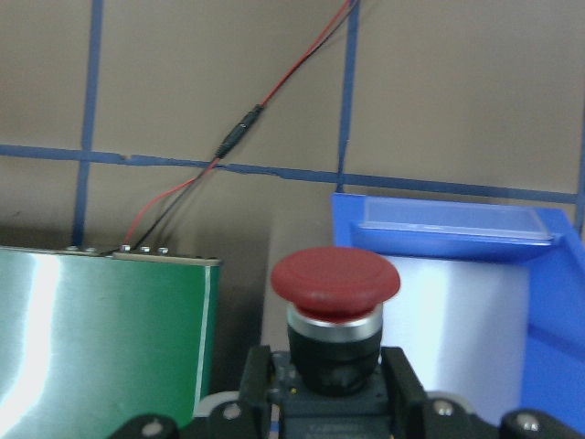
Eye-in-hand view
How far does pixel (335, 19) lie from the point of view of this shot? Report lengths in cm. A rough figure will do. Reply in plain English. The estimated depth of pixel (335, 19) from the camera is 40 cm.
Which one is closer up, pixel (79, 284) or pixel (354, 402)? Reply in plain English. In the comparison between pixel (79, 284) and pixel (354, 402), the closer to the camera is pixel (354, 402).
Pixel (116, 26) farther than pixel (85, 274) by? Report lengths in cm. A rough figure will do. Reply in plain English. Depth-wise, pixel (116, 26) exceeds pixel (85, 274) by 7 cm.
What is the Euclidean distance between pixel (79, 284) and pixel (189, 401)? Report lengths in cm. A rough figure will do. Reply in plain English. The actual distance between pixel (79, 284) and pixel (189, 401) is close to 12 cm.
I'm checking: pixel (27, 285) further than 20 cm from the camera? yes
